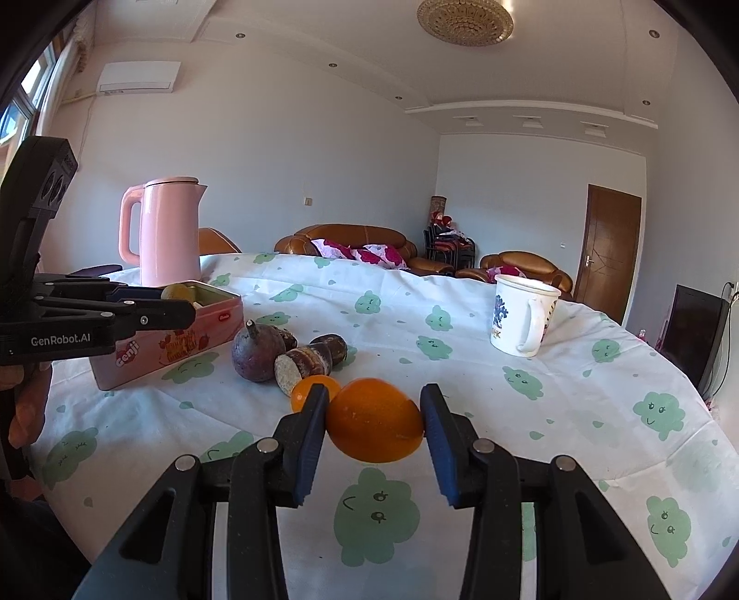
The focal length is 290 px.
(1) Which one's nearer, the surface at (184,171) or the surface at (392,547)?
Solution: The surface at (392,547)
(2) What is the depth value of the big orange near (373,419)? [m]
Solution: 0.10 metres
(3) Determine whether the surface at (200,214) or the surface at (319,181) is closer to the camera.
Solution: The surface at (200,214)
